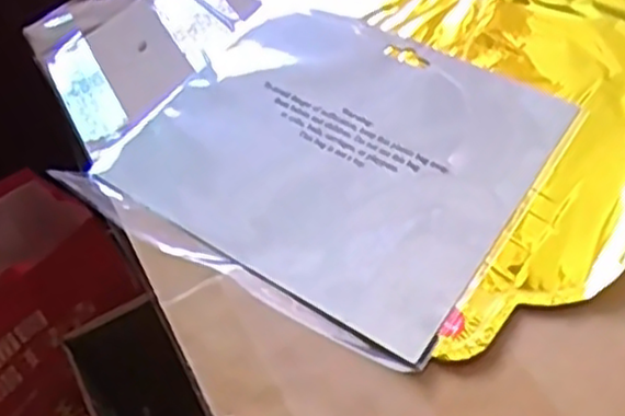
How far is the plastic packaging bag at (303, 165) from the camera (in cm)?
39.7
